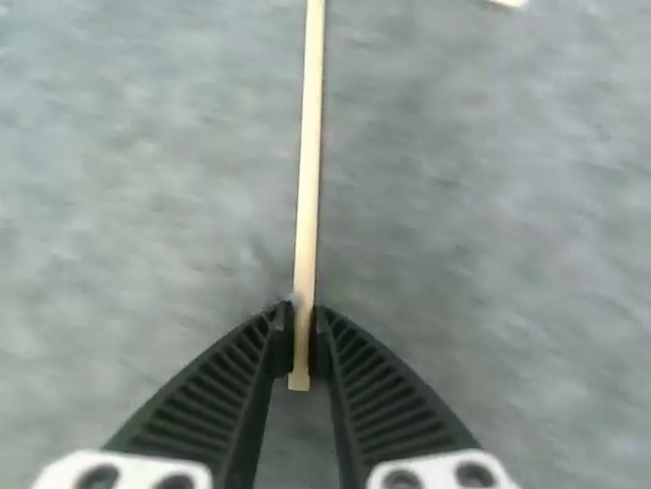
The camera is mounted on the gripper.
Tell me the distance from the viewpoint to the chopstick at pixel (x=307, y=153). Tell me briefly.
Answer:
Estimated at 5.8 inches.
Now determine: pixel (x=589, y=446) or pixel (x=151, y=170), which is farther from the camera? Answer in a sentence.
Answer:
Pixel (x=151, y=170) is more distant.
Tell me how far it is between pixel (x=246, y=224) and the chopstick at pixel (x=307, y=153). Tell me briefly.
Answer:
Best guess: 1.2 inches.
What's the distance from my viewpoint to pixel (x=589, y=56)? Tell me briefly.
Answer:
Roughly 6.0 inches from the viewpoint.
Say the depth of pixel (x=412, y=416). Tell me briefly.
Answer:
3.5 inches.
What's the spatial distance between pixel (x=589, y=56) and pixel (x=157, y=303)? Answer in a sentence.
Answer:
I get 6.2 inches.
